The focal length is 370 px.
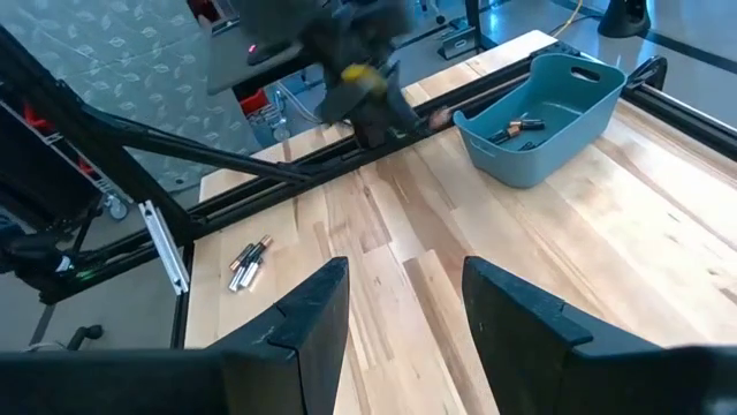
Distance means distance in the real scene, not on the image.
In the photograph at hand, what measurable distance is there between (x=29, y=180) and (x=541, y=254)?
288.8cm

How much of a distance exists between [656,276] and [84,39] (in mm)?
2320

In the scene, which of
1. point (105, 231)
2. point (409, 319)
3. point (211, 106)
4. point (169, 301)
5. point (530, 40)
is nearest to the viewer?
point (409, 319)

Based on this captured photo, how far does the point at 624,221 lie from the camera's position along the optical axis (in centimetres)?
42.9

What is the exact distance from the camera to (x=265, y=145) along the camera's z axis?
2273 mm

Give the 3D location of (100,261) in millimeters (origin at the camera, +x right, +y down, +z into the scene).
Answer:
(-494, 95, 664)

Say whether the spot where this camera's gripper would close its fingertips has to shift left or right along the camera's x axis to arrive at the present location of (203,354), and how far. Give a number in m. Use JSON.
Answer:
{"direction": "left", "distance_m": 0.027}

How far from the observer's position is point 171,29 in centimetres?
181.1

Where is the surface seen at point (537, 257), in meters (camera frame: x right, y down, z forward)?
(0.185, 0.057, 0.432)

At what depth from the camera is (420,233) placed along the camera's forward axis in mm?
507

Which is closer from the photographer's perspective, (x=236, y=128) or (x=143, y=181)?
(x=143, y=181)

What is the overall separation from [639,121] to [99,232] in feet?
9.431

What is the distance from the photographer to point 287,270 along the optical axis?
53.7cm

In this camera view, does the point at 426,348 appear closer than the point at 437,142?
Yes

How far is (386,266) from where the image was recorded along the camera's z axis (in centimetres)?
48.7

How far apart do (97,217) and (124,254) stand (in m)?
2.362

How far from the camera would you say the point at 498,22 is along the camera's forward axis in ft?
8.598

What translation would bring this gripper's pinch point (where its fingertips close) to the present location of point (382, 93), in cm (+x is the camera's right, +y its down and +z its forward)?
(-0.5, -13.2, 26.4)

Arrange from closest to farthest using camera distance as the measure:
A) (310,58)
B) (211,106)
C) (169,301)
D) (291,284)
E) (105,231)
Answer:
(310,58) → (291,284) → (169,301) → (211,106) → (105,231)

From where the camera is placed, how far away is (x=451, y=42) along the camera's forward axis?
2539 mm

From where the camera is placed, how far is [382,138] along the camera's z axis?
0.634m

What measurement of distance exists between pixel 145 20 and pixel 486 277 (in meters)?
2.210

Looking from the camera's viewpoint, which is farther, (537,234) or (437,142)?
(437,142)

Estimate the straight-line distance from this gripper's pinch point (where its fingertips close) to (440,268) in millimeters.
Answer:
364

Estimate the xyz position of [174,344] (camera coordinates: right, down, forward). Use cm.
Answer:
(-27.5, 18.5, 50.7)

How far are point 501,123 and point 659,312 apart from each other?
331 mm

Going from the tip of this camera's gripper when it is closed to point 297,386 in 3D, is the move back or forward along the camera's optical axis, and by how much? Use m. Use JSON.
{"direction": "back", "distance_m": 0.051}
